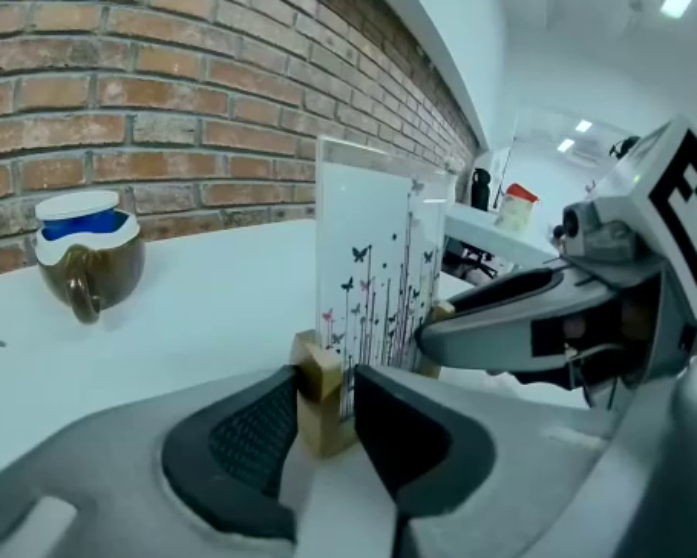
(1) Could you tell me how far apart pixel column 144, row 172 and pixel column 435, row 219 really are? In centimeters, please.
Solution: 43.1 centimeters
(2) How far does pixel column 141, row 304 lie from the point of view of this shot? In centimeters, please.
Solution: 16.0 centimeters
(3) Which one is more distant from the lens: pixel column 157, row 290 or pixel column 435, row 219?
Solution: pixel column 157, row 290
